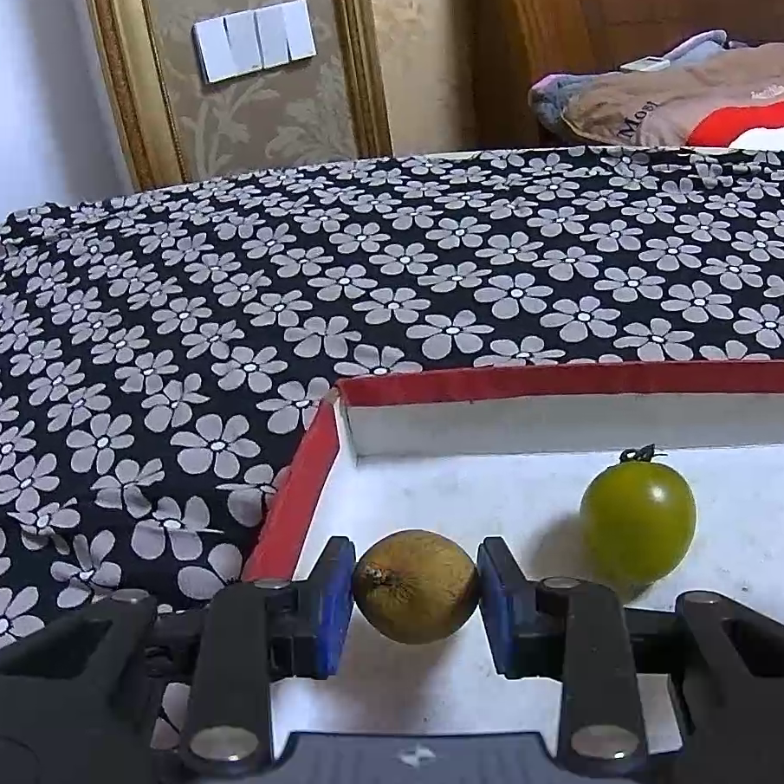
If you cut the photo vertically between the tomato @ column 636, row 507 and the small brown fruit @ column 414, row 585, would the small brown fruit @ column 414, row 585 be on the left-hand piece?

yes

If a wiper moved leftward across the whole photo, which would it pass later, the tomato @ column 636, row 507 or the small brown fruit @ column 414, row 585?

the small brown fruit

